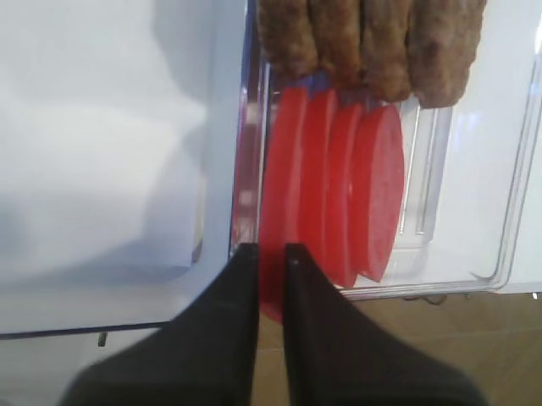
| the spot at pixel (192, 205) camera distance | 19.3 centimeters |
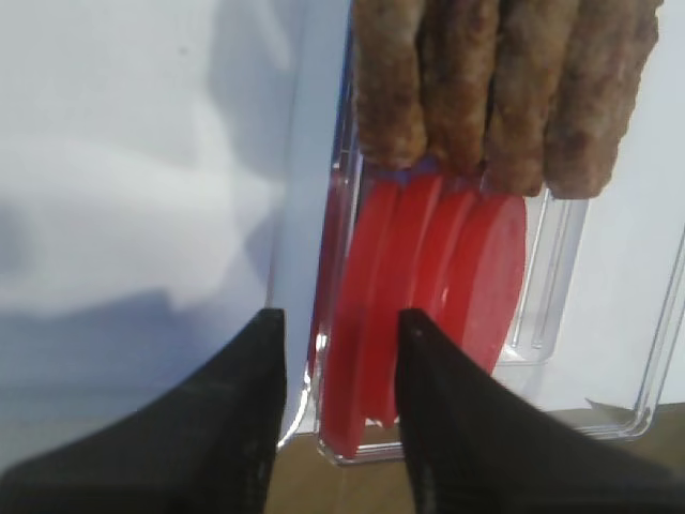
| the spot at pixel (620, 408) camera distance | 27.0 centimeters |
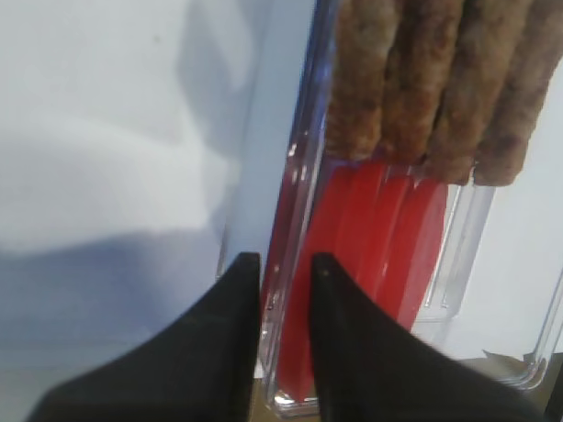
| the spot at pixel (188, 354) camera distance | 7.0 centimeters |
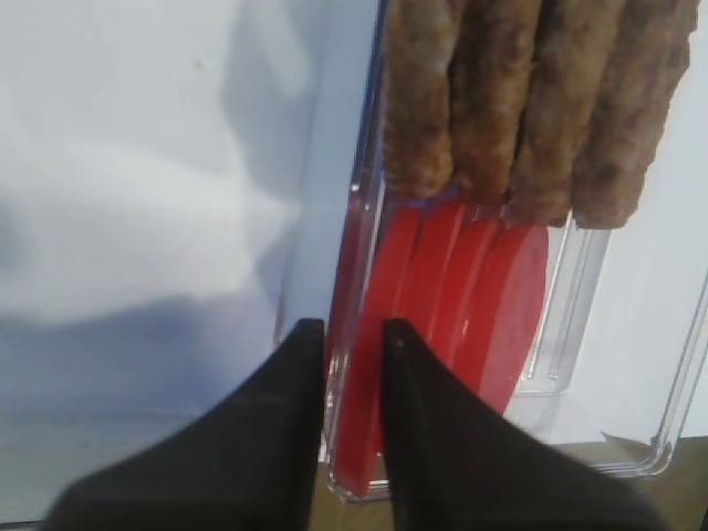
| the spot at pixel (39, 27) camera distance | 14.0 centimeters |
